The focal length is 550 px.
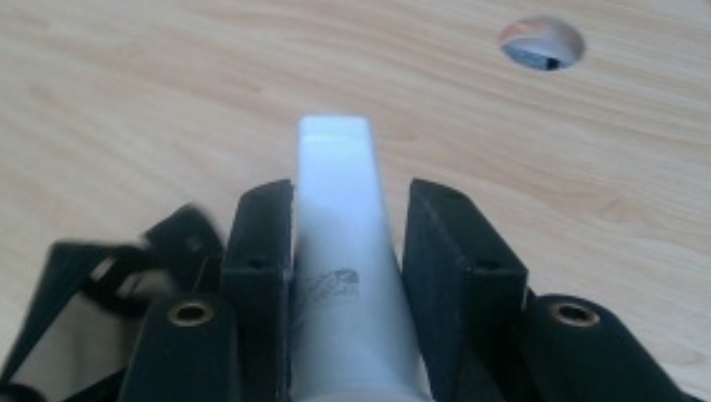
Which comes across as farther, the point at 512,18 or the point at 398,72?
the point at 512,18

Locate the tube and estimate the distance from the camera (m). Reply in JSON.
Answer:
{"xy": [342, 281], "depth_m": 0.096}

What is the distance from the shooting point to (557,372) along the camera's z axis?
6.3cm

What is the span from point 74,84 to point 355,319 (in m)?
0.322

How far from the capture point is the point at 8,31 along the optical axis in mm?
370

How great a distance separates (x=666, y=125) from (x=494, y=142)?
0.300 feet

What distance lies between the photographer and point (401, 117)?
317 mm

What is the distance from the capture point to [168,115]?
32.2cm

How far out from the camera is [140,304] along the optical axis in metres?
0.250

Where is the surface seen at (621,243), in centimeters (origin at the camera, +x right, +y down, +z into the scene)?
(12.4, 2.0, 27.3)

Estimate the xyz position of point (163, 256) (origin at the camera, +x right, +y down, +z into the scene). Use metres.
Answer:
(-0.070, 0.020, 0.193)

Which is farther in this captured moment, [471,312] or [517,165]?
[517,165]

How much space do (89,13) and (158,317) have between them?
382mm

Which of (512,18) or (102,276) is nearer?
(102,276)

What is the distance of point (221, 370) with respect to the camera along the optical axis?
60 millimetres

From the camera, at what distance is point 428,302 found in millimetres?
89

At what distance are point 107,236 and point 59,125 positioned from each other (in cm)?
9.4

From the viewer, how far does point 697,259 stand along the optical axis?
268 millimetres
